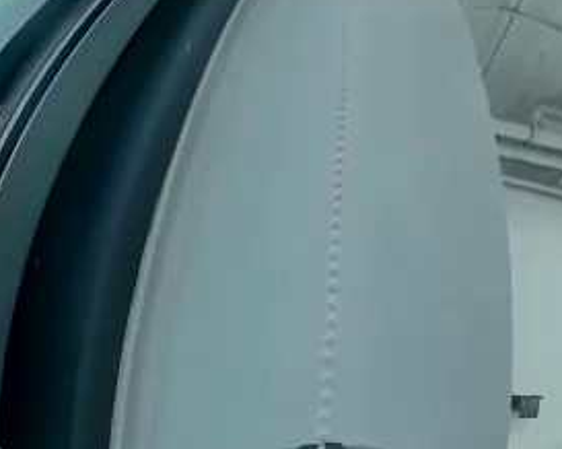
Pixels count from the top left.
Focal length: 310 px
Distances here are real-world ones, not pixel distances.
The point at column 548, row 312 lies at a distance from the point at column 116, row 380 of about 85.5 inches.
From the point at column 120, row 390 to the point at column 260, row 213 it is 5.2 inches.
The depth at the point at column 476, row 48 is 57.3 inches.
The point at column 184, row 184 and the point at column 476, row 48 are 75.4 inches apart.
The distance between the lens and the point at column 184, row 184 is 8.1 inches.
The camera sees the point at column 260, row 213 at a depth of 7.5 inches.
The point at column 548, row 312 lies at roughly 56.5 inches from the camera.
